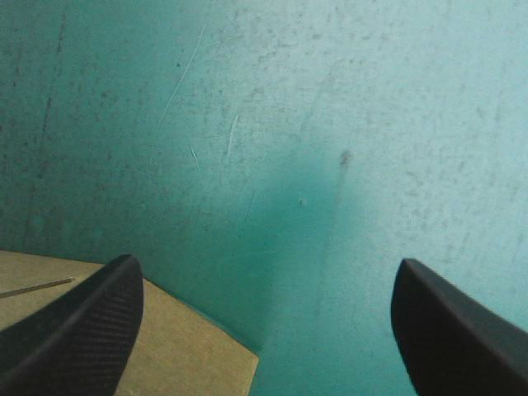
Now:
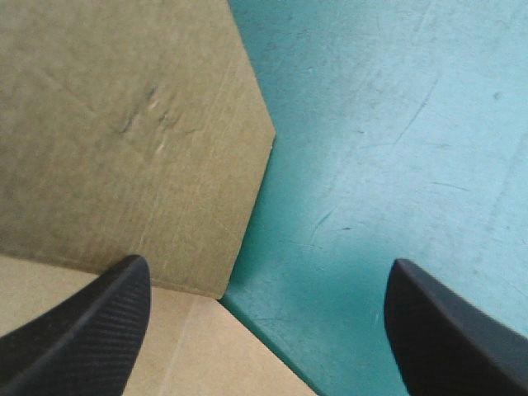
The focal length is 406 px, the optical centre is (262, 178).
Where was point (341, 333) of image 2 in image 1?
out of view
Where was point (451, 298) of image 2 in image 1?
on the gripper
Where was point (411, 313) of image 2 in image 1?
on the gripper
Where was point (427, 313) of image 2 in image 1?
on the gripper
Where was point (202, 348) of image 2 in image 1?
out of view
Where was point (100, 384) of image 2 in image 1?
on the gripper
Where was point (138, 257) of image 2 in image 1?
on the gripper
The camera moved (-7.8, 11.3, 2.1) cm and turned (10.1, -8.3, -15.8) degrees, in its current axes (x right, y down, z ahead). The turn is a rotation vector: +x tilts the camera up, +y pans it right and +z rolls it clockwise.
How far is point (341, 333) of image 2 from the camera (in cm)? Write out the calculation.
In image 1: out of view, so can't triangulate
Estimated depth ≈ 21.8 cm
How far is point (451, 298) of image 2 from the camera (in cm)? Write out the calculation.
In image 1: it moves with the camera, so can't triangulate
Estimated depth ≈ 9.6 cm
